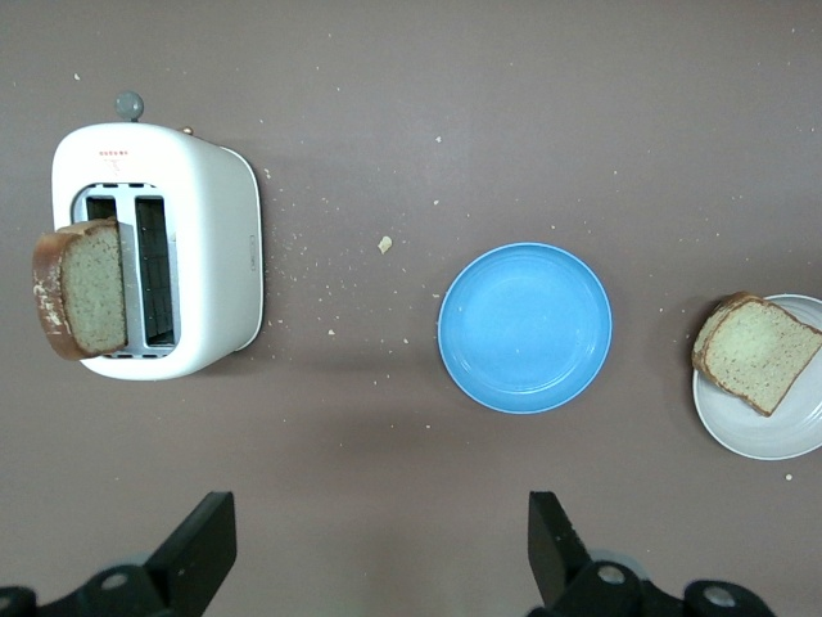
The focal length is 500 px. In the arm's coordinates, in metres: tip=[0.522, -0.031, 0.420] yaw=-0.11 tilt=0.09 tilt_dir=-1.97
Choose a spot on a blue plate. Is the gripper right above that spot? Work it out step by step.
Blue plate: pixel (523, 328)
Spot straight below the gripper: (416, 302)
Gap right in the picture ~ 0.125 m
Gap up in the picture ~ -0.032 m
Picture right, in the arm's axes = (cos(yaw), sin(yaw)) = (cos(-0.11), sin(-0.11)) = (0.994, -0.110)
Picture up, in the arm's axes = (-sin(yaw), cos(yaw)) = (0.110, 0.994)
Move = gap right * picture right + gap up * picture up = 0.125 * (0.994, -0.110) + (-0.032) * (0.110, 0.994) = (0.121, -0.046) m
New position = tip + move = (0.522, -0.031) + (0.121, -0.046) = (0.643, -0.077) m
Distance to move = sqrt(0.121**2 + (-0.046)**2) = 0.129 m
Lined up (within 0.02 m)? 0.129 >= 0.02, so no
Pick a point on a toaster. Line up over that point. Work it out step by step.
Toaster: pixel (181, 193)
Spot straight below the gripper: (416, 302)
Gap right in the picture ~ -0.188 m
Gap up in the picture ~ 0.120 m
Picture right, in the arm's axes = (cos(yaw), sin(yaw)) = (cos(-0.11), sin(-0.11)) = (0.994, -0.110)
Picture up, in the arm's axes = (-sin(yaw), cos(yaw)) = (0.110, 0.994)
Move = gap right * picture right + gap up * picture up = -0.188 * (0.994, -0.110) + 0.120 * (0.110, 0.994) = (-0.174, 0.140) m
New position = tip + move = (0.522, -0.031) + (-0.174, 0.140) = (0.348, 0.109) m
Distance to move = sqrt((-0.174)**2 + 0.140**2) = 0.223 m
Lined up before the move (within 0.02 m)? 0.223 >= 0.02, so no
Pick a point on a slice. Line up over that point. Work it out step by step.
Slice: pixel (75, 262)
Spot straight below the gripper: (416, 302)
Gap right in the picture ~ -0.246 m
Gap up in the picture ~ 0.068 m
Picture right, in the arm's axes = (cos(yaw), sin(yaw)) = (cos(-0.11), sin(-0.11)) = (0.994, -0.110)
Picture up, in the arm's axes = (-sin(yaw), cos(yaw)) = (0.110, 0.994)
Move = gap right * picture right + gap up * picture up = -0.246 * (0.994, -0.110) + 0.068 * (0.110, 0.994) = (-0.237, 0.095) m
New position = tip + move = (0.522, -0.031) + (-0.237, 0.095) = (0.285, 0.064) m
Distance to move = sqrt((-0.237)**2 + 0.095**2) = 0.255 m
Lined up before the move (within 0.02 m)? 0.255 >= 0.02, so no
